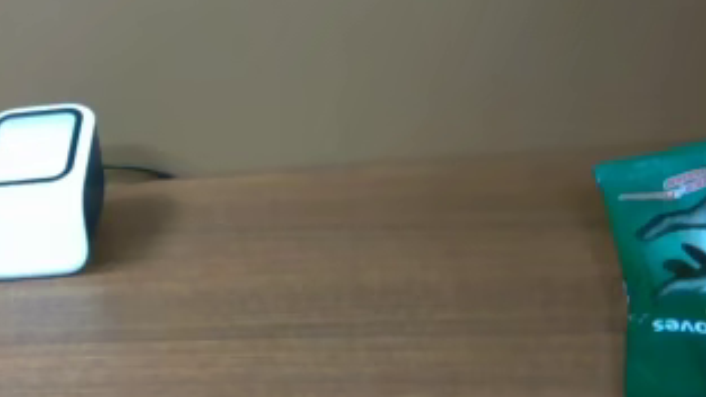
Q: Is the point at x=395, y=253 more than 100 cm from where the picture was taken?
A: No.
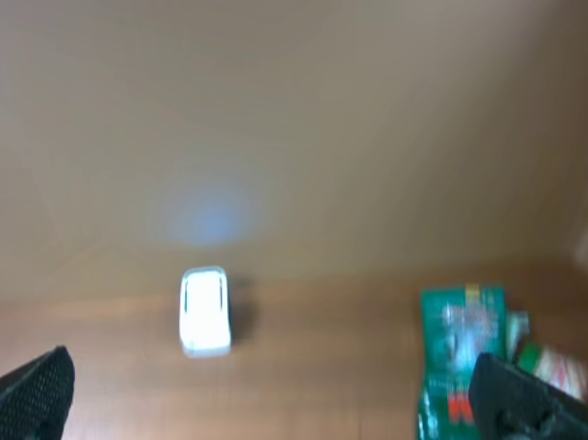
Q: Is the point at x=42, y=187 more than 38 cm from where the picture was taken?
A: Yes.
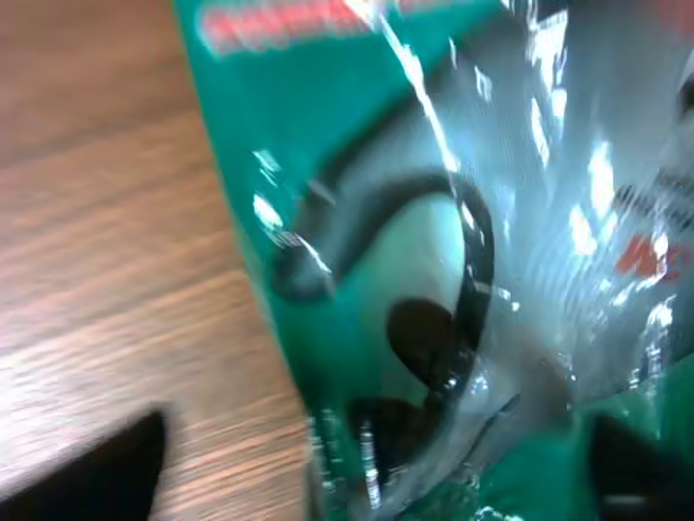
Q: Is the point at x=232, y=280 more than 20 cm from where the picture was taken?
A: No.
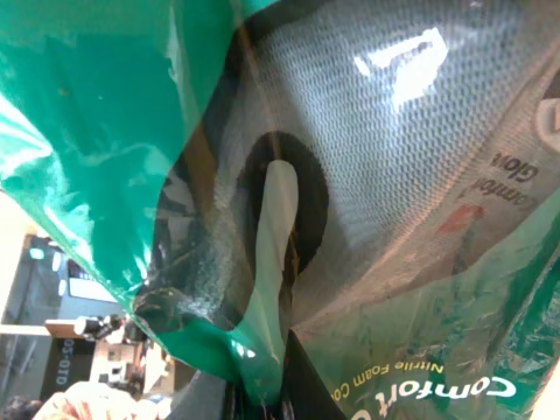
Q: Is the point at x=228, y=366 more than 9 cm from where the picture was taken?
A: No.
